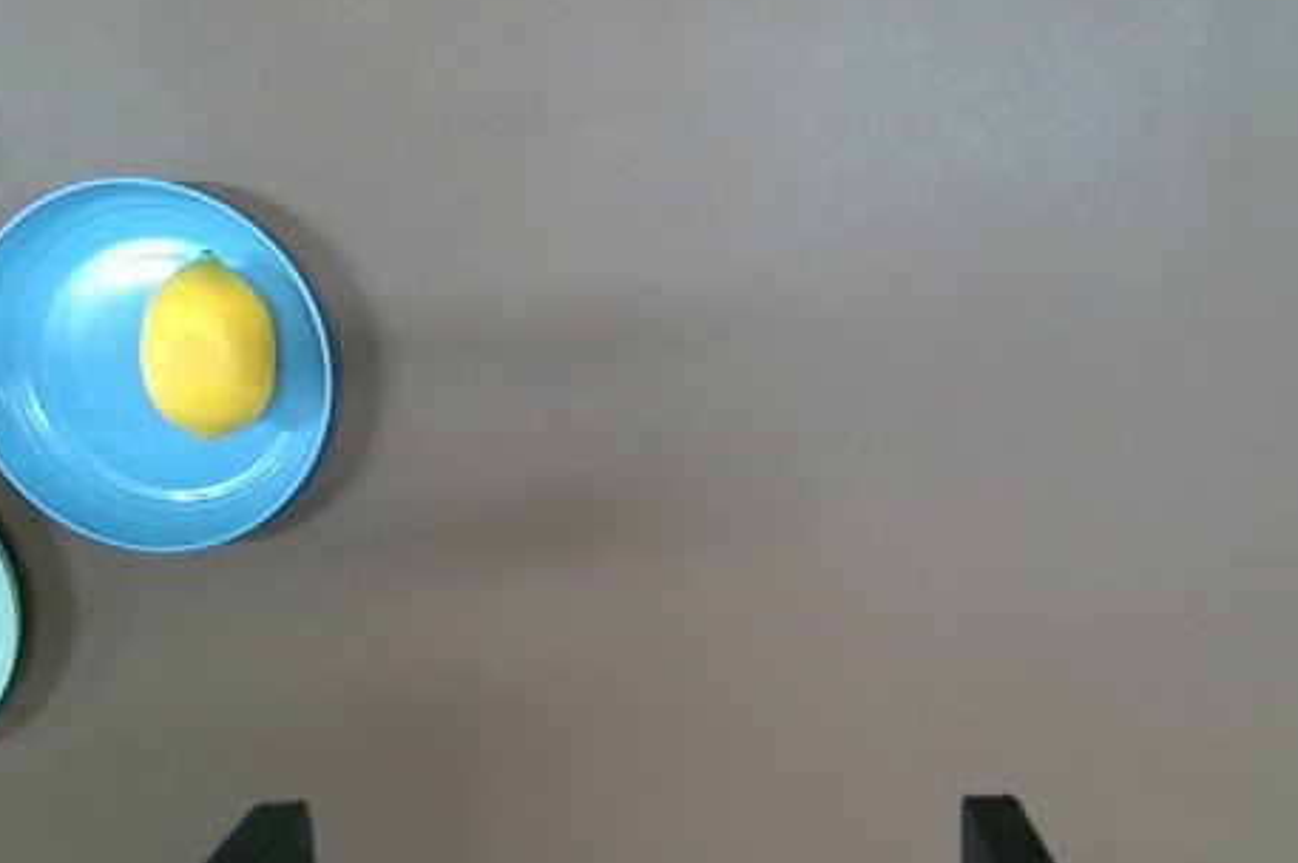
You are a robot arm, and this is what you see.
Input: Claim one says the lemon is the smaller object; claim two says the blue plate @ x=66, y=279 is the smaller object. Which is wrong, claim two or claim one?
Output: claim two
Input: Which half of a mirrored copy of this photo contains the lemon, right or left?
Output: right
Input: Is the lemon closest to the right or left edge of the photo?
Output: left
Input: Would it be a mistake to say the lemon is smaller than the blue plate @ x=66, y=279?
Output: no
